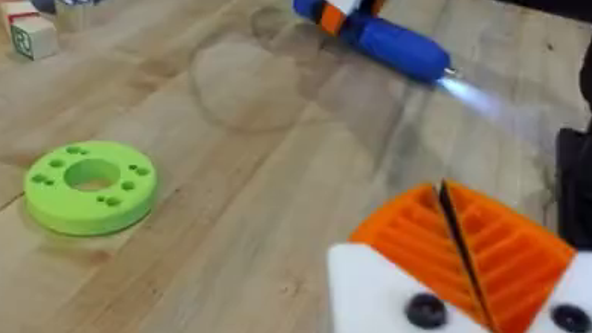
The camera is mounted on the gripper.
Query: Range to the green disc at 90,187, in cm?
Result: Roughly 41.0 centimetres.
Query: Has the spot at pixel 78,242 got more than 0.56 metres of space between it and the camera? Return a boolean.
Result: False
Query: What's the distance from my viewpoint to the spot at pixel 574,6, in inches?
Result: Roughly 66.6 inches.
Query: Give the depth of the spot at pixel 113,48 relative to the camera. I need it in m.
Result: Roughly 0.596 metres.
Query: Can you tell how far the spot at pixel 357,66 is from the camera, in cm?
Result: Roughly 63.9 centimetres.
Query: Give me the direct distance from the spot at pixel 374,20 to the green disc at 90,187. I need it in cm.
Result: Roughly 38.0 centimetres.
